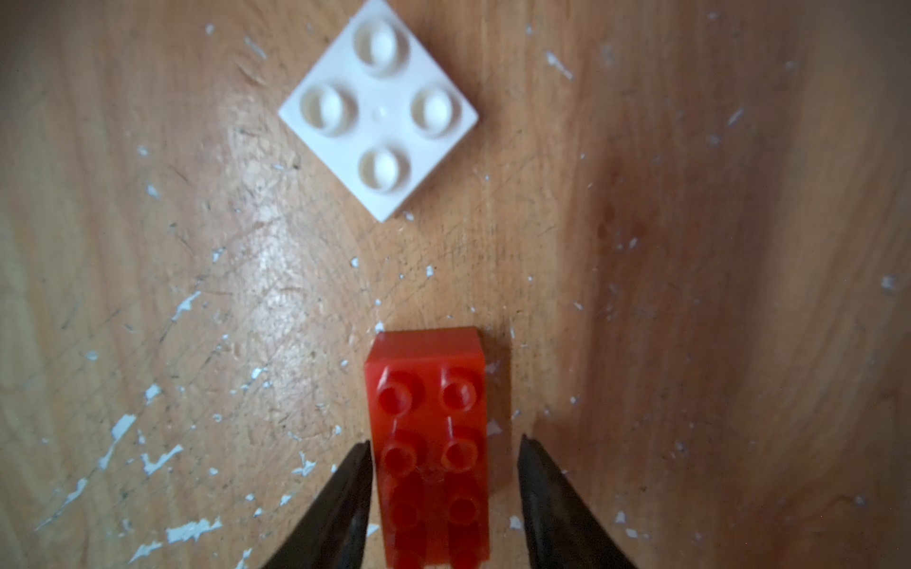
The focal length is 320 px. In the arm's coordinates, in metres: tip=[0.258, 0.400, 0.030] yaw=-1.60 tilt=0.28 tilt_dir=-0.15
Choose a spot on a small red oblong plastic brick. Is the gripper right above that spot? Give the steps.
Small red oblong plastic brick: at (426, 389)
Spot straight below the gripper: (448, 458)
Gap right in the image ≈ -0.006 m
Gap up in the image ≈ 0.025 m
Image right, in the arm's axes = (cos(yaw), sin(yaw)) = (cos(-1.60), sin(-1.60)) = (-0.029, -1.000)
Image up, in the arm's axes = (-sin(yaw), cos(yaw)) = (1.000, -0.029)
Move = gap right * image right + gap up * image up = -0.006 * (-0.029, -1.000) + 0.025 * (1.000, -0.029) = (0.025, 0.005) m
Target = tip + move = (0.258, 0.400) + (0.025, 0.005) = (0.283, 0.405) m
Distance to move = sqrt(0.025^2 + 0.005^2) = 0.025 m
Lined up (within 0.02 m)? 0.025 >= 0.02, so no
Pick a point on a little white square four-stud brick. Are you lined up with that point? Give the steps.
Little white square four-stud brick: at (379, 107)
Spot straight below the gripper: (448, 458)
Gap right in the image ≈ -0.017 m
Gap up in the image ≈ 0.089 m
Image right, in the arm's axes = (cos(yaw), sin(yaw)) = (cos(-1.60), sin(-1.60)) = (-0.029, -1.000)
Image up, in the arm's axes = (-sin(yaw), cos(yaw)) = (1.000, -0.029)
Move = gap right * image right + gap up * image up = -0.017 * (-0.029, -1.000) + 0.089 * (1.000, -0.029) = (0.089, 0.014) m
Target = tip + move = (0.258, 0.400) + (0.089, 0.014) = (0.347, 0.414) m
Distance to move = sqrt(0.089^2 + 0.014^2) = 0.090 m
Lined up (within 0.02 m)? 0.090 >= 0.02, so no
